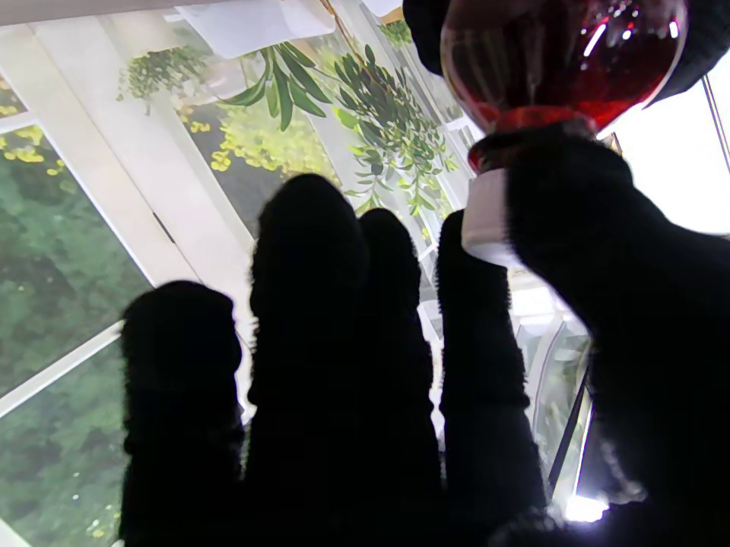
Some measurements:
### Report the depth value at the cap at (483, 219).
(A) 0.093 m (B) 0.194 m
A

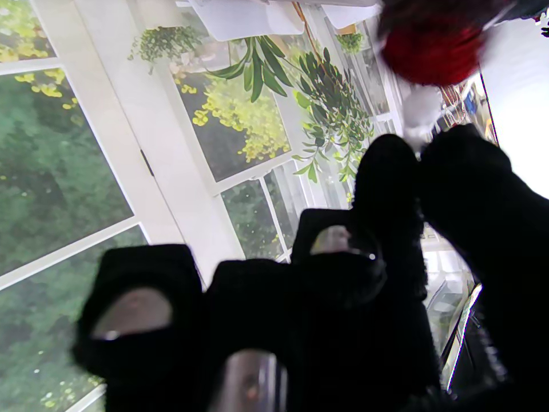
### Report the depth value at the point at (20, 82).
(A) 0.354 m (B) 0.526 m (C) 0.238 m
A

